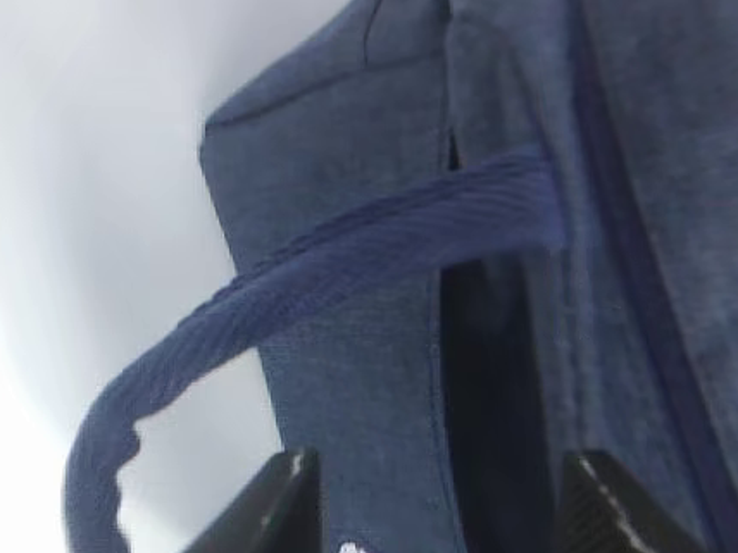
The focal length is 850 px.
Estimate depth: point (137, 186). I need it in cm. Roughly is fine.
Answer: 29 centimetres
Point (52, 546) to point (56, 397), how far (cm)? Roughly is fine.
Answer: 5 centimetres
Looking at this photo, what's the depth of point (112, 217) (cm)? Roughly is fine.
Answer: 29 centimetres
